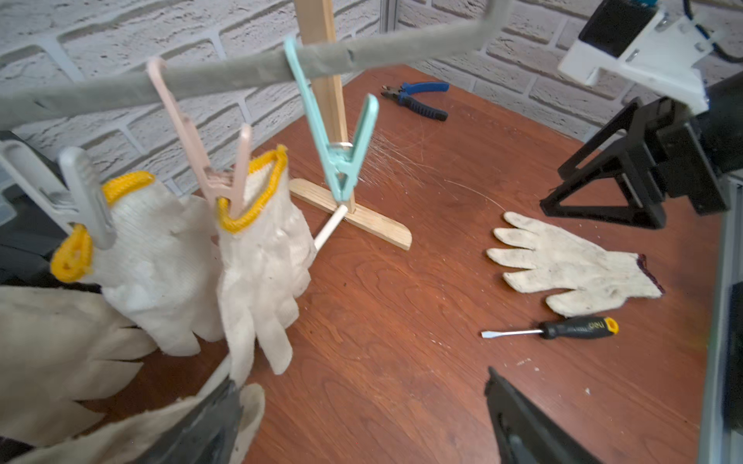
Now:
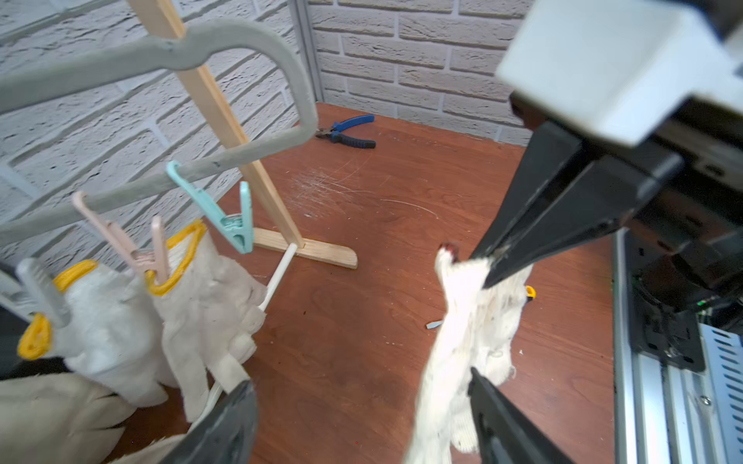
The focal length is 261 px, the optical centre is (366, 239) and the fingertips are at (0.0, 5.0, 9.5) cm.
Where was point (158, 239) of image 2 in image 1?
[243, 156]
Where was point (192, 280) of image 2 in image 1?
[265, 223]
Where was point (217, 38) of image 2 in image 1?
out of view
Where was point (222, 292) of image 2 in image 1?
[286, 245]
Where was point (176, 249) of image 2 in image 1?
[252, 179]
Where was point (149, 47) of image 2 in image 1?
out of view
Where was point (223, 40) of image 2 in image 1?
out of view
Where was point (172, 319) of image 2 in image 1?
[236, 266]
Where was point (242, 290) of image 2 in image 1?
[302, 248]
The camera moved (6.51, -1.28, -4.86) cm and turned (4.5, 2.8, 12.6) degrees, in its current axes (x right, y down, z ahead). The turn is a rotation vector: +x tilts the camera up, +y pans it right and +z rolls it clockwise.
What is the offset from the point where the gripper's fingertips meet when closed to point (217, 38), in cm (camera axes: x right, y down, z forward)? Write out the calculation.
Same point in image 1: out of view, so can't triangulate
Depth ≈ 13.2 cm
Right of the camera ≈ -7.5 cm
Down from the camera ≈ -9.5 cm
From the fingertips = (right, down, depth) - fingertips = (-7.5, -9.5, 13.2) - (0.0, 5.0, 9.5) = (-7.5, -14.5, 3.7) cm
Is that point where the fingertips would close? no
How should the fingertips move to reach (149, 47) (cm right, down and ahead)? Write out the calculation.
Same point in image 1: out of view, so can't triangulate
Depth ≈ 12.9 cm
Right of the camera ≈ -10.7 cm
Down from the camera ≈ -8.9 cm
From the fingertips = (right, down, depth) - fingertips = (-10.7, -8.9, 12.9) - (0.0, 5.0, 9.5) = (-10.7, -13.9, 3.4) cm
Is that point where the fingertips would close? no
